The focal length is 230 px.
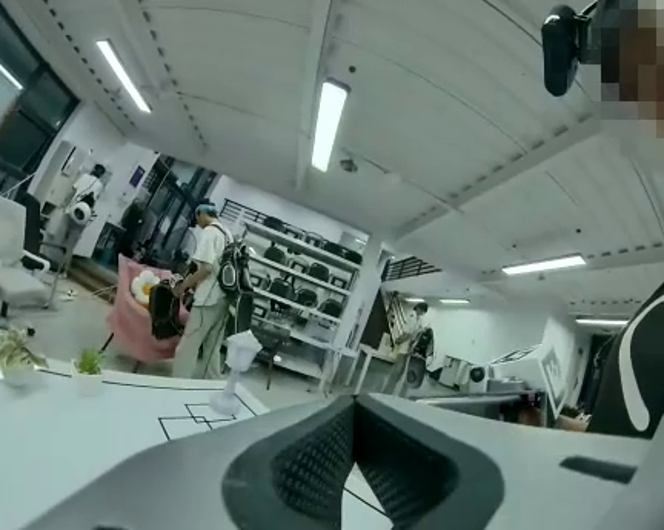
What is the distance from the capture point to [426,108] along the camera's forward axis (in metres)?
1.72

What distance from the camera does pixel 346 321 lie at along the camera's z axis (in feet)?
11.91

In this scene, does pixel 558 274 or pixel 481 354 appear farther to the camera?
pixel 481 354

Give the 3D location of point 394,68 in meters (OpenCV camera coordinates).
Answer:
(0.454, -1.553, 1.492)

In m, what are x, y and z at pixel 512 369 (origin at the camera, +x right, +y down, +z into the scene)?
(0.182, 0.105, 0.182)

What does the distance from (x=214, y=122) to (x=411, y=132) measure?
272.1cm

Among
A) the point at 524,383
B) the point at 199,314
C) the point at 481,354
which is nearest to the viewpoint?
the point at 524,383

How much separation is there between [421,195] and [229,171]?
3.21m

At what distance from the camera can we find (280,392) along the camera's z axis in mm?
2533

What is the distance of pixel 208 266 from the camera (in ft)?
5.13

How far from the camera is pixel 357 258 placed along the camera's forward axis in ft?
12.56

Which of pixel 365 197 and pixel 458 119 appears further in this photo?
pixel 365 197

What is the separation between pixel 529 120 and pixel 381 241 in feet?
9.50

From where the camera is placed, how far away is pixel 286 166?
3.52 m

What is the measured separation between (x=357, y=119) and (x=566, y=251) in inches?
129.02

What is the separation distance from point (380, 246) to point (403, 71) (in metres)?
2.80

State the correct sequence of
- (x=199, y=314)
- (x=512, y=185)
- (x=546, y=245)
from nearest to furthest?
(x=199, y=314) < (x=512, y=185) < (x=546, y=245)

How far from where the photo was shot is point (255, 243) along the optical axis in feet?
11.95

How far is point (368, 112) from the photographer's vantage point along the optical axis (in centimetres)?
203.5

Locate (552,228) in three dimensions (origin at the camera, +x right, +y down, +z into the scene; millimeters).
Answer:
(2719, -513, 2178)

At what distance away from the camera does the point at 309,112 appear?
2.02 metres

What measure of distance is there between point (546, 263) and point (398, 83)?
2.63m

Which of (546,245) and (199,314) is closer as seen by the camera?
(199,314)
